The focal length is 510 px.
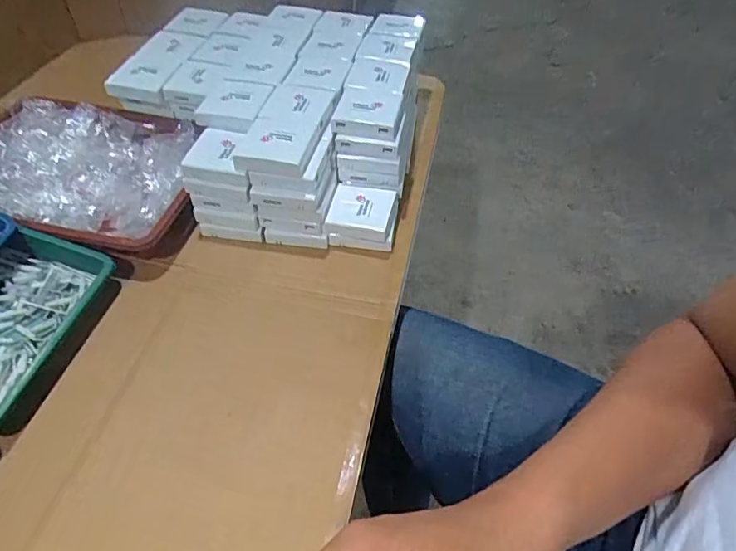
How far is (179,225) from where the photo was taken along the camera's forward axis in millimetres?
669

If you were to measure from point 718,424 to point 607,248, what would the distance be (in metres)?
1.60

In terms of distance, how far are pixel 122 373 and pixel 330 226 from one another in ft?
0.97

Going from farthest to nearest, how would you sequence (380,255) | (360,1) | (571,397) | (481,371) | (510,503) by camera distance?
(360,1) > (380,255) > (481,371) > (571,397) > (510,503)

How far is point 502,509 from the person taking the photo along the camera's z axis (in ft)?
0.85

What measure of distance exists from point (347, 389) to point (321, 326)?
0.09 m

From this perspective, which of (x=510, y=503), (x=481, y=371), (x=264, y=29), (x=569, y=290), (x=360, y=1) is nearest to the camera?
(x=510, y=503)

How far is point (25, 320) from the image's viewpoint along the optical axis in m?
0.57

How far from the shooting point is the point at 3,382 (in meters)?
0.52

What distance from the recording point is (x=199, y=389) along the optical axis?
0.56 meters

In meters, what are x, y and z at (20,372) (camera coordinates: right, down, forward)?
(-0.364, 0.101, 0.530)

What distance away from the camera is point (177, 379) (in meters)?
0.56

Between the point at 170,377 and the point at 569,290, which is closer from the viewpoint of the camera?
the point at 170,377

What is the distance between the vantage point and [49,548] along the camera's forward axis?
0.46 metres

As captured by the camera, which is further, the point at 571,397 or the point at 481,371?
the point at 481,371

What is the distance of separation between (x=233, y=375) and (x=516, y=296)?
4.074ft

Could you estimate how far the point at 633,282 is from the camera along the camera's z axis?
5.473ft

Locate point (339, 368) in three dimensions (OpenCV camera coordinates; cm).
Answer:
(-3.2, 10.5, 57.1)

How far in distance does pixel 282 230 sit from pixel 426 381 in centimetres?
27.3

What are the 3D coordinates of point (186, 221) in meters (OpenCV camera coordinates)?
(-0.240, -0.072, 0.670)

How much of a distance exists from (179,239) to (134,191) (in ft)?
0.34

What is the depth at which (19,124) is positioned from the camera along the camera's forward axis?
0.76 metres

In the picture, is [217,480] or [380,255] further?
[380,255]
